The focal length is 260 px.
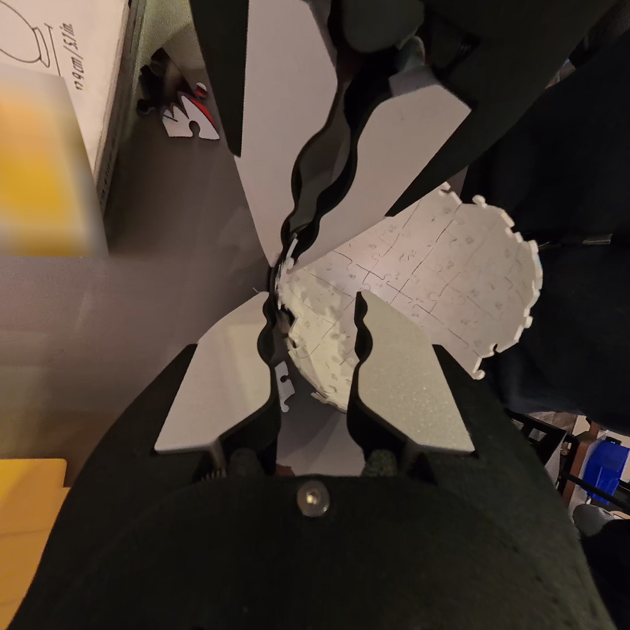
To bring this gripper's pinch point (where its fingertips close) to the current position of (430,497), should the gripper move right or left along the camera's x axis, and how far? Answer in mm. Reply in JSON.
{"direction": "right", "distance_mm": 21}

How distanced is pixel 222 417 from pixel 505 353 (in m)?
0.322

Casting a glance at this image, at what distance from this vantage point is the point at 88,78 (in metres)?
0.083

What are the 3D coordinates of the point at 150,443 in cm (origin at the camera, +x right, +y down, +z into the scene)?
(-3.9, 3.0, 6.2)

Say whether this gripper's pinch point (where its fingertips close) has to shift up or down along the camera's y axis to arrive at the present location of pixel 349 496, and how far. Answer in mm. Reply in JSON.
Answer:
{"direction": "down", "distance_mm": 44}

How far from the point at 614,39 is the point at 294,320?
0.349 meters

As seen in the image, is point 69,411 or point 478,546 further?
point 69,411

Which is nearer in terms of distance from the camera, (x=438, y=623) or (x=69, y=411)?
(x=438, y=623)

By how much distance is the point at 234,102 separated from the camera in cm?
7.6

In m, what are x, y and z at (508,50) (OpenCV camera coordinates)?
(0.046, -0.063, 0.063)

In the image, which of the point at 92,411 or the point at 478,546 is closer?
the point at 478,546

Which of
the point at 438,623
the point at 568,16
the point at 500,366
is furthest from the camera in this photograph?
the point at 500,366

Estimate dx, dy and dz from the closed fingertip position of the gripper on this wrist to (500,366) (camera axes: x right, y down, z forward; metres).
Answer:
(0.214, 0.070, 0.163)

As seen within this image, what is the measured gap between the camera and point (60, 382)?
0.131 m

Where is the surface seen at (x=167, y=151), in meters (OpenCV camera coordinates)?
(-0.076, -0.084, 0.136)

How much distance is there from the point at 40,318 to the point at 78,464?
8.1cm

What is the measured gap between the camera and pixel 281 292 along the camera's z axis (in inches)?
4.98

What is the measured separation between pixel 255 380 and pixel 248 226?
11.8cm

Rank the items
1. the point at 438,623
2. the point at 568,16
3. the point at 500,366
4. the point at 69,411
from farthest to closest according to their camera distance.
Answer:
the point at 500,366, the point at 69,411, the point at 568,16, the point at 438,623

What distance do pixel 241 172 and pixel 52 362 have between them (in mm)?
129

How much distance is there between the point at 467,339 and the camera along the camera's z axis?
0.162m

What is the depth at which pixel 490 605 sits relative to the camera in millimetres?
38

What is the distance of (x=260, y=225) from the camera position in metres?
0.115

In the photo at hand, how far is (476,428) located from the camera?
0.212ft

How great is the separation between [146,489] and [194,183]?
5.70 inches

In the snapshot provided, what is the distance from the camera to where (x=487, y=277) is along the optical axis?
0.495 ft

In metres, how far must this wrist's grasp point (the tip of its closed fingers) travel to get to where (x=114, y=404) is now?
0.126
